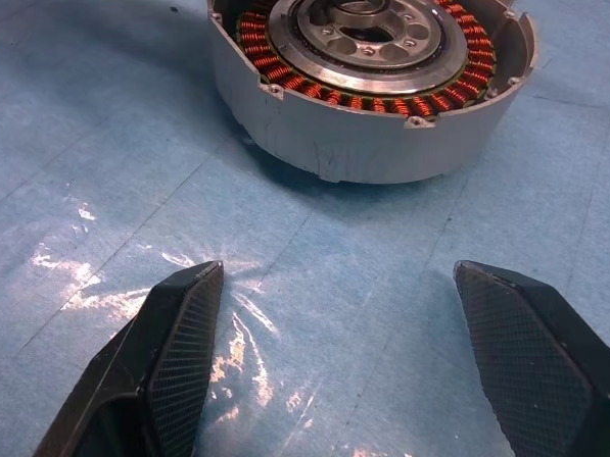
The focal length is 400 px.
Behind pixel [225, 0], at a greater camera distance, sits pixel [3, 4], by 3.2 cm.
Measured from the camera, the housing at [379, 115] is 9.8 cm away.
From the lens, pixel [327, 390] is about 9.7 cm away.
